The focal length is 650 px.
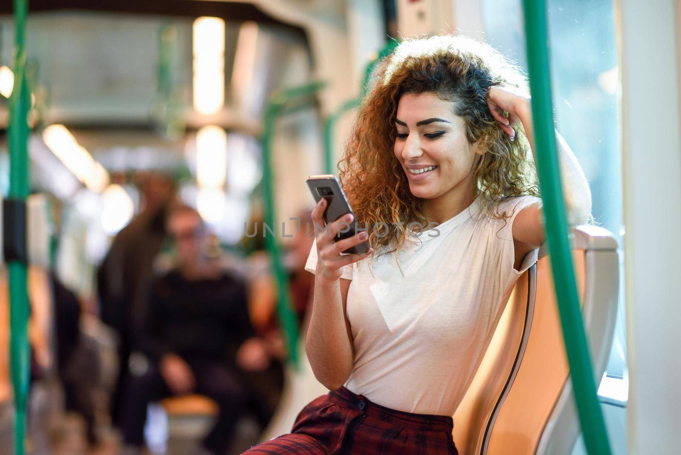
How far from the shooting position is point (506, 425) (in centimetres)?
115

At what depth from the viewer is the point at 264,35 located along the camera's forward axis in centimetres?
467

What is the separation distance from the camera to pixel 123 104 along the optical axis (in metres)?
6.66

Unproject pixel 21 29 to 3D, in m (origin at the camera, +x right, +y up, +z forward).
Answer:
(-0.99, 0.62, 2.02)

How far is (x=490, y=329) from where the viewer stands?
1.20 meters

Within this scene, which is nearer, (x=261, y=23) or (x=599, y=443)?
(x=599, y=443)

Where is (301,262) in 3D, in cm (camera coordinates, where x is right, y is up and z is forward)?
(-22, -19, 360)

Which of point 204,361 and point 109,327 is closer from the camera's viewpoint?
point 204,361

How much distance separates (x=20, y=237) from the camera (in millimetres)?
2002

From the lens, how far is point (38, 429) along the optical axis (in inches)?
147

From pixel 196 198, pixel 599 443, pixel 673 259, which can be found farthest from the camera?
pixel 196 198

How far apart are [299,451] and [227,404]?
2.05 metres

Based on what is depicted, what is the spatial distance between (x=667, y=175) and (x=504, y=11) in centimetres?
99

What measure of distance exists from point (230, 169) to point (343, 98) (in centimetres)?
645

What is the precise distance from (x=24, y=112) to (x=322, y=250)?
4.68 feet

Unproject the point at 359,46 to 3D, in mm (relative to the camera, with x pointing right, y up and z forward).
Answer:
(85, 833, 2992)

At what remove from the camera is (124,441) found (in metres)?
3.11

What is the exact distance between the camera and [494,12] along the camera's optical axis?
1929mm

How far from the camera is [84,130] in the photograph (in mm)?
6629

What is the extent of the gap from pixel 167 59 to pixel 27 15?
72 centimetres

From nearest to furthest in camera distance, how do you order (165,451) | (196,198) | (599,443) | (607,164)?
1. (599,443)
2. (607,164)
3. (165,451)
4. (196,198)

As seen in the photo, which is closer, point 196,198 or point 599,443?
point 599,443

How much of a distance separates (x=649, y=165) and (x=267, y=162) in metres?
2.50
